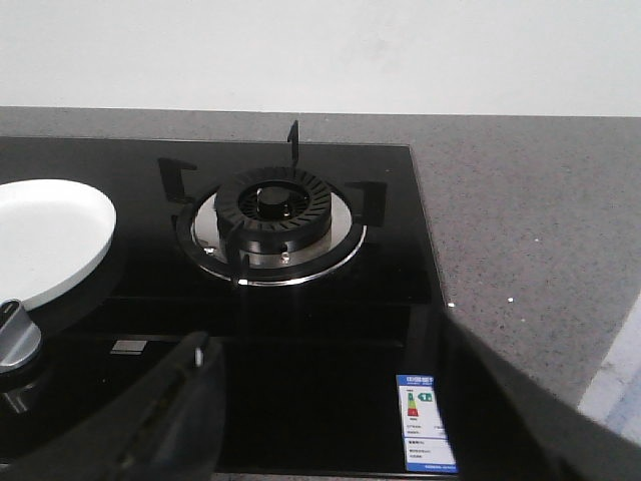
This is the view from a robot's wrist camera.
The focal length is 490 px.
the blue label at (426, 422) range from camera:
31.9 centimetres.
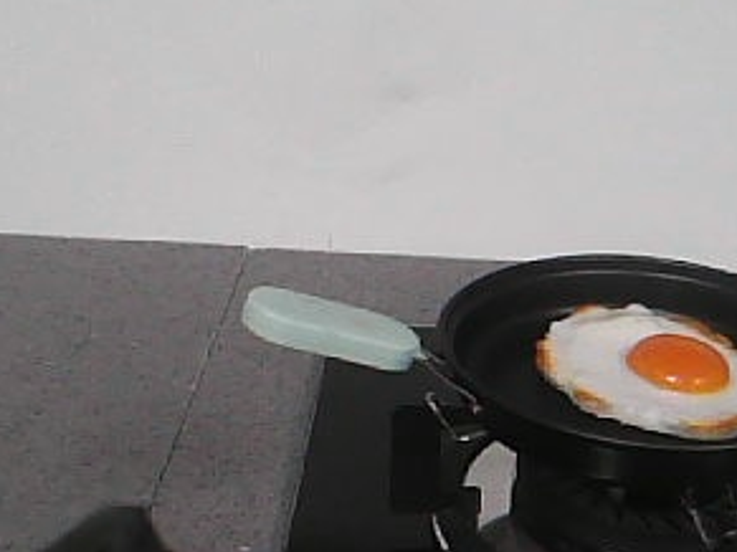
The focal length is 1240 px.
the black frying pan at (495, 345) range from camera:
50.8 centimetres.
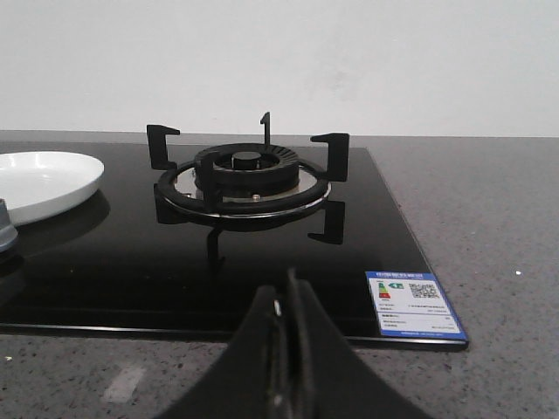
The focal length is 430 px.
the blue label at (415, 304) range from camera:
26.6 centimetres.
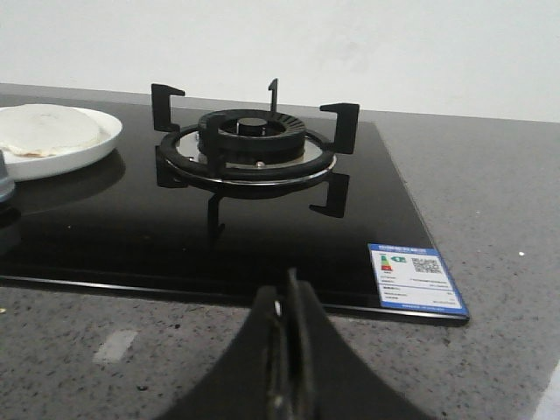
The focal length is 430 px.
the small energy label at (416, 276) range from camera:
26.5 centimetres.
